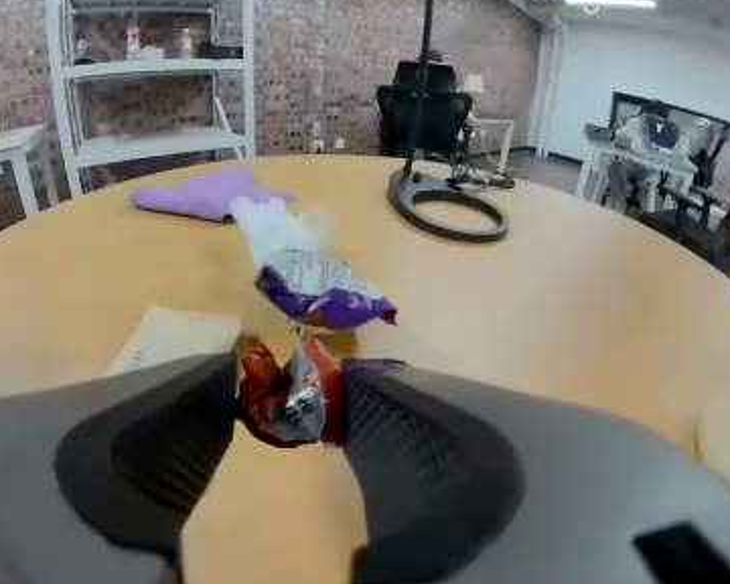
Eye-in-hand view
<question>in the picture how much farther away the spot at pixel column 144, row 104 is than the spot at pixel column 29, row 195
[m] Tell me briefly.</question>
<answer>Approximately 0.66 m.</answer>
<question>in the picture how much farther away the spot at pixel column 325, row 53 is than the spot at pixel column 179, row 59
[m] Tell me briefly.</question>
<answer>Approximately 1.12 m.</answer>
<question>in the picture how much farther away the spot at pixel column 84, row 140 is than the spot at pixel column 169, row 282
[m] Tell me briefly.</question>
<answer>Approximately 1.05 m.</answer>
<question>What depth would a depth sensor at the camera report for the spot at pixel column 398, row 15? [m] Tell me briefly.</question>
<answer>Maybe 2.39 m.</answer>
